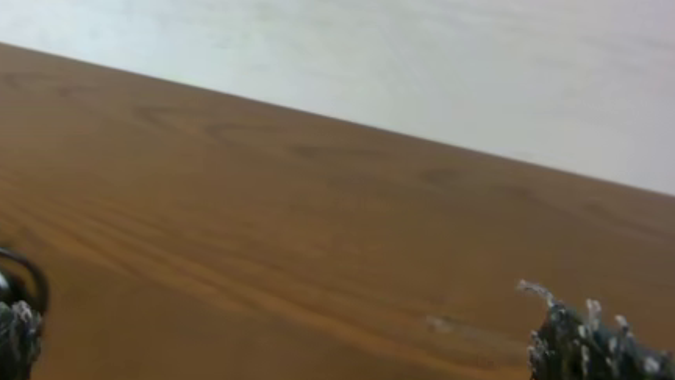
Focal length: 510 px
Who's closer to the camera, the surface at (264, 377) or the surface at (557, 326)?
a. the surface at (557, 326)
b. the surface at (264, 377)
a. the surface at (557, 326)
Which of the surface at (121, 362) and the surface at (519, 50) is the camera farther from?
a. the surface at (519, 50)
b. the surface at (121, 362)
a. the surface at (519, 50)
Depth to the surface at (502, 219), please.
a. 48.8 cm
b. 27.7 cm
a. 48.8 cm
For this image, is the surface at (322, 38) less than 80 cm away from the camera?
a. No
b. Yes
b. Yes
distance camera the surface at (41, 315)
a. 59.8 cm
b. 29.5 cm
b. 29.5 cm
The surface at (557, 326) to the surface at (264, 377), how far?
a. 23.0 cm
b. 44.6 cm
a. 23.0 cm
